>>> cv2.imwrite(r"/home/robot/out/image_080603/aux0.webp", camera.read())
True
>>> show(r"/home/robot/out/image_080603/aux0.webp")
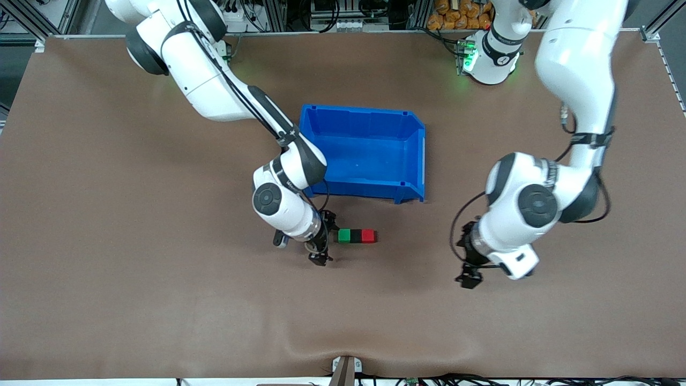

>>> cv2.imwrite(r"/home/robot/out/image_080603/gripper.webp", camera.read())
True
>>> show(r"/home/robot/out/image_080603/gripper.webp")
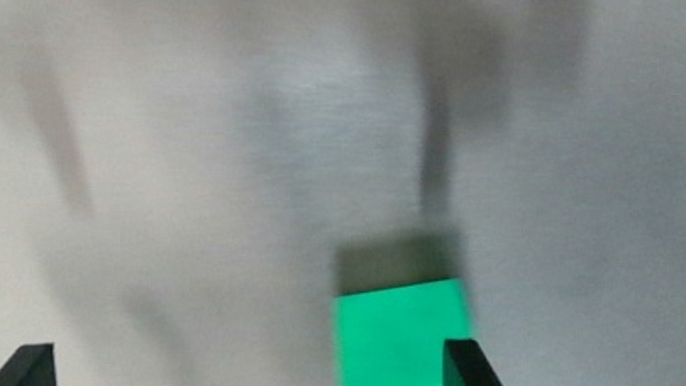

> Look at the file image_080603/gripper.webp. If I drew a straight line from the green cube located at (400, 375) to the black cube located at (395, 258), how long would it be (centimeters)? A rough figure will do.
Around 3cm.
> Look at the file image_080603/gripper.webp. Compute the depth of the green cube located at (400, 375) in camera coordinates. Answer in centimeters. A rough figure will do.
16cm.
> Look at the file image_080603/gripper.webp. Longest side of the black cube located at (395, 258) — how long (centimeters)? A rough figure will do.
Probably 3cm.
